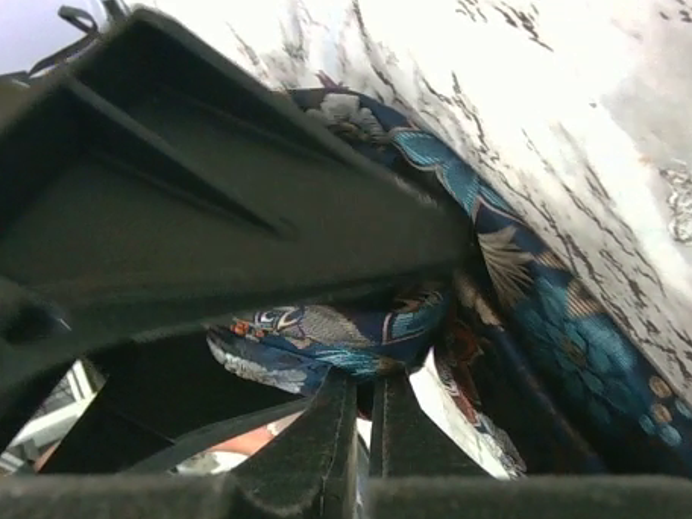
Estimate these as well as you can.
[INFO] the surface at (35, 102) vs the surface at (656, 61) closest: The surface at (656, 61)
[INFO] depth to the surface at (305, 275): 11.0 centimeters
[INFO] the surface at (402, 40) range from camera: 12.5 centimeters
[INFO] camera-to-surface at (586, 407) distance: 10.6 centimeters
